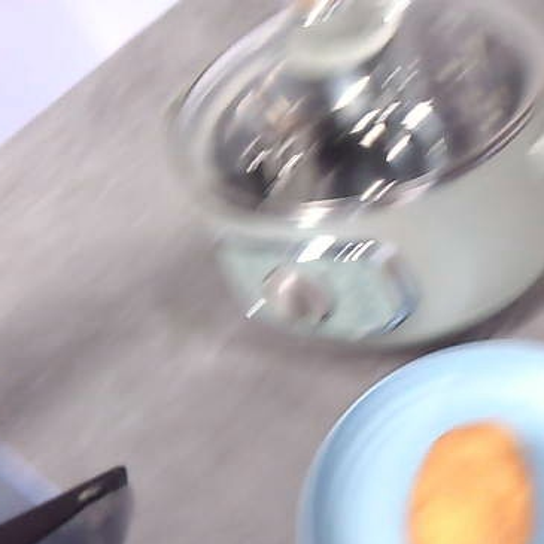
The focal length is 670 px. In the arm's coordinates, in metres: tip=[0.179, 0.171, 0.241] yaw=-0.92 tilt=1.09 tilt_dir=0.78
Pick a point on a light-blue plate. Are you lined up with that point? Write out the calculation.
Light-blue plate: pixel (373, 464)
Going straight down, the gripper lands: below the image
Offset right in the image ≈ -0.048 m
Offset up in the image ≈ 0.141 m
Image right, in the arm's axes = (cos(yaw), sin(yaw)) = (cos(-0.92), sin(-0.92)) = (0.606, -0.796)
Image up, in the arm's axes = (-sin(yaw), cos(yaw)) = (0.796, 0.606)
Move = offset right * image right + offset up * image up = -0.048 * (0.606, -0.796) + 0.141 * (0.796, 0.606) = (0.083, 0.124) m
Target = tip + move = (0.179, 0.171) + (0.083, 0.124) = (0.262, 0.295) m
Length of the move = sqrt(0.083^2 + 0.124^2) = 0.149 m
Lined up (within 0.02 m)? 0.149 >= 0.02, so no
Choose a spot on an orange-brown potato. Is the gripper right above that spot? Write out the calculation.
Orange-brown potato: pixel (473, 511)
Going straight down, the gripper lands: below the image
Offset right in the image ≈ 0.011 m
Offset up in the image ≈ 0.079 m
Image right, in the arm's axes = (cos(yaw), sin(yaw)) = (cos(-0.92), sin(-0.92)) = (0.606, -0.796)
Image up, in the arm's axes = (-sin(yaw), cos(yaw)) = (0.796, 0.606)
Move = offset right * image right + offset up * image up = 0.011 * (0.606, -0.796) + 0.079 * (0.796, 0.606) = (0.070, 0.039) m
Target = tip + move = (0.179, 0.171) + (0.070, 0.039) = (0.249, 0.210) m
Length of the move = sqrt(0.070^2 + 0.039^2) = 0.080 m
Lined up (within 0.02 m)? 0.080 >= 0.02, so no
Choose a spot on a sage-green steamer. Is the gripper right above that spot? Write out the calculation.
Sage-green steamer: pixel (477, 254)
Going straight down, the gripper lands: below the image
Offset right in the image ≈ 0.029 m
Offset up in the image ≈ 0.220 m
Image right, in the arm's axes = (cos(yaw), sin(yaw)) = (cos(-0.92), sin(-0.92)) = (0.606, -0.796)
Image up, in the arm's axes = (-sin(yaw), cos(yaw)) = (0.796, 0.606)
Move = offset right * image right + offset up * image up = 0.029 * (0.606, -0.796) + 0.220 * (0.796, 0.606) = (0.193, 0.110) m
Target = tip + move = (0.179, 0.171) + (0.193, 0.110) = (0.372, 0.281) m
Length of the move = sqrt(0.193^2 + 0.110^2) = 0.222 m
Lined up (within 0.02 m)? 0.222 >= 0.02, so no
